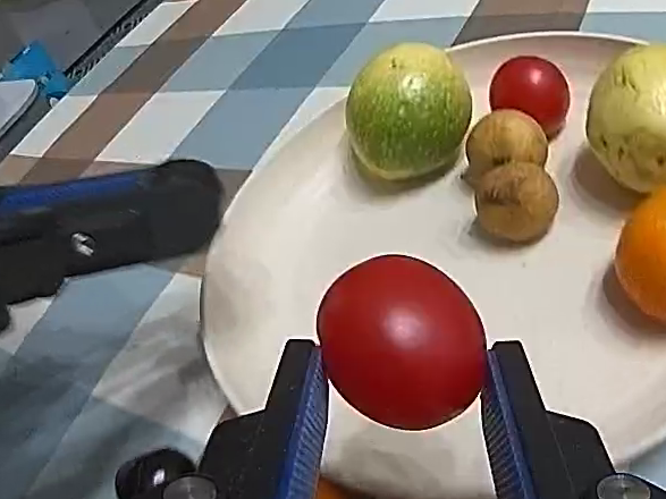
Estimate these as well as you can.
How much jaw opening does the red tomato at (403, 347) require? roughly 2.9 cm
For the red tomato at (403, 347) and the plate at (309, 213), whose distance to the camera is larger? the plate
